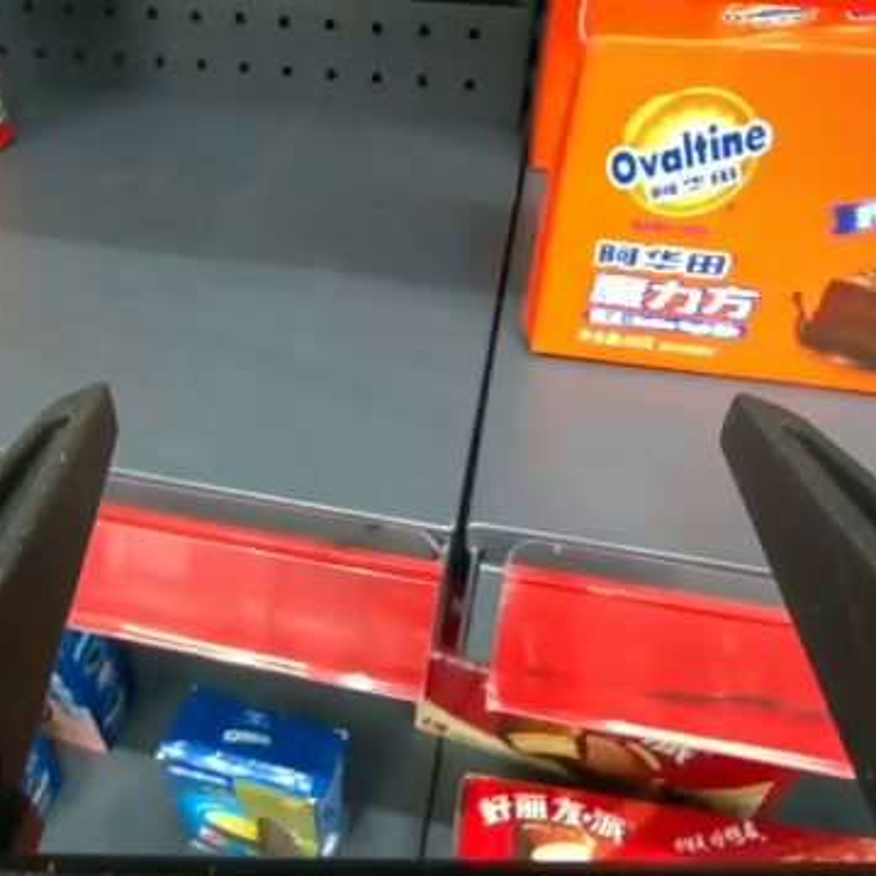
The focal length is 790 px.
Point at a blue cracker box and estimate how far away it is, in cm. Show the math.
Position in the image: (251, 757)
Edge pixels: (157, 755), (340, 811)
Size in pixels = √((340 - 157)² + (811 - 755)²) = 191 px
Real size ≈ 11.5 cm
Distance from the camera = focal length · real size / size in pixels = 790 · 11.5 / 191 = 47.6 cm
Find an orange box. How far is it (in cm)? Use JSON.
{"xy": [850, 195], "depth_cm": 21.4}
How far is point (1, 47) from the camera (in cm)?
47.4
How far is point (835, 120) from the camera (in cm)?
20.2
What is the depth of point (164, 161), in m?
0.389
